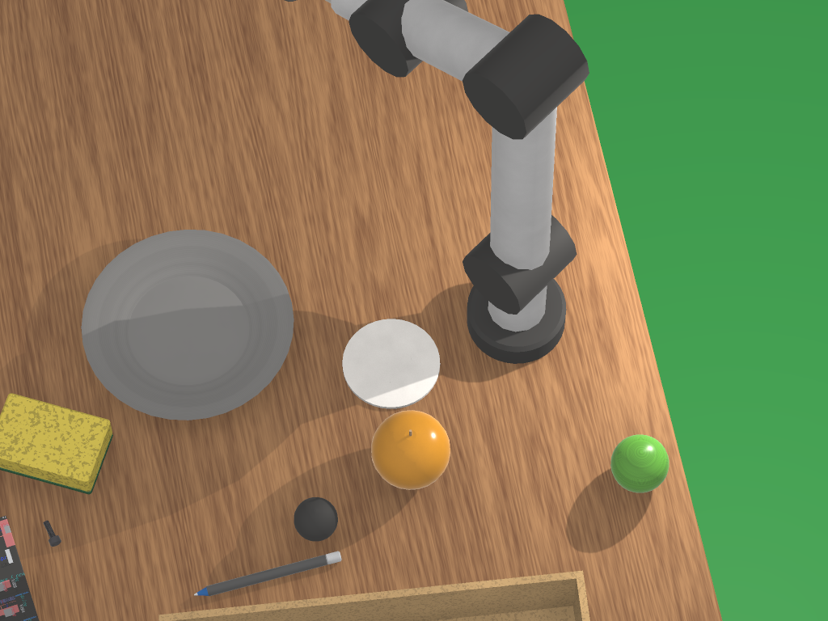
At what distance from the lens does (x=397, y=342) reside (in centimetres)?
312.2

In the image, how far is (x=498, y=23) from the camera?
129.58 inches

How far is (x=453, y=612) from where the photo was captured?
2.979 metres

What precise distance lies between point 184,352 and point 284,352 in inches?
3.99

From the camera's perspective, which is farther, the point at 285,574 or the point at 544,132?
the point at 285,574

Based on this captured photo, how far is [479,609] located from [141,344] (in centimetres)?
44.2

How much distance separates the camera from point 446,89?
3256mm

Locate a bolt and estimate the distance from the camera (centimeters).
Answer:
(53, 538), 302.2 centimeters

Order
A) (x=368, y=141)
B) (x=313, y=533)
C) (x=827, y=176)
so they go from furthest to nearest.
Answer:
(x=827, y=176), (x=368, y=141), (x=313, y=533)

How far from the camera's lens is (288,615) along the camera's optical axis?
9.640 feet

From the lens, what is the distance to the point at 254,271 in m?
3.146

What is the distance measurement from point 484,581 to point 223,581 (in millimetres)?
260

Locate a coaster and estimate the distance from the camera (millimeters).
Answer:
(390, 364), 3111 millimeters

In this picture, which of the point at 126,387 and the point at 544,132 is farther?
the point at 126,387

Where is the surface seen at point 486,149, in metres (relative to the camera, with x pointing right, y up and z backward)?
(0.075, 0.166, -3.224)

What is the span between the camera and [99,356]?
3103mm

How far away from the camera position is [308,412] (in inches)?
121.76

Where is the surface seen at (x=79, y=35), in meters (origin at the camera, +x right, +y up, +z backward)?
(-0.352, 0.289, -3.286)

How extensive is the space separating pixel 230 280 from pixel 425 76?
31.2cm
